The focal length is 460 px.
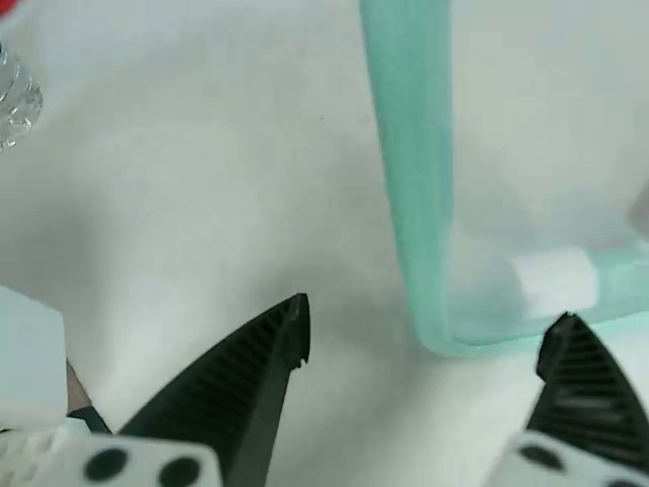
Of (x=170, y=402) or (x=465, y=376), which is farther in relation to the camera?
(x=465, y=376)

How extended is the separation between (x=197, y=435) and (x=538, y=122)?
182 mm

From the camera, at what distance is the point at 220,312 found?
0.185 meters

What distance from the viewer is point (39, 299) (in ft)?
0.663

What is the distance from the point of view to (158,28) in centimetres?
26.4

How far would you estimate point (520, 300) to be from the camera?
170 millimetres

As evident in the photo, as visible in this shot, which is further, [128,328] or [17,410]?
[128,328]

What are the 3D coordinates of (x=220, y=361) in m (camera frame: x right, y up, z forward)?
(-0.025, -0.026, 0.102)

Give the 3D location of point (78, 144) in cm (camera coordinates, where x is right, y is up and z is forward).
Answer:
(-13.2, 5.1, 23.7)

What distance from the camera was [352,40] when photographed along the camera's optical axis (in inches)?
9.30

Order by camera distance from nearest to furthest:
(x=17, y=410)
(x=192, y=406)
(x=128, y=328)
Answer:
1. (x=192, y=406)
2. (x=17, y=410)
3. (x=128, y=328)

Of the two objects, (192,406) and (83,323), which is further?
(83,323)

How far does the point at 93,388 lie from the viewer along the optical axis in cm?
18.2

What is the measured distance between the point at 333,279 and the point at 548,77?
0.132 meters

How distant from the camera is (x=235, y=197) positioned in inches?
8.14

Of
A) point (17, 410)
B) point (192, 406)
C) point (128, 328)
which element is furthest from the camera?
point (128, 328)

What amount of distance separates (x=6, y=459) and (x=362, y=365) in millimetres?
131

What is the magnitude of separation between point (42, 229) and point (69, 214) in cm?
1.4

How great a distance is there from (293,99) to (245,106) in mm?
24

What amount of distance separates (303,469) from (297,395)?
24mm

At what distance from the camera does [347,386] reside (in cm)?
16.5

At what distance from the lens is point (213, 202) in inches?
8.18

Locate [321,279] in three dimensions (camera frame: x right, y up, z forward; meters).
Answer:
(-0.005, -0.014, 0.184)
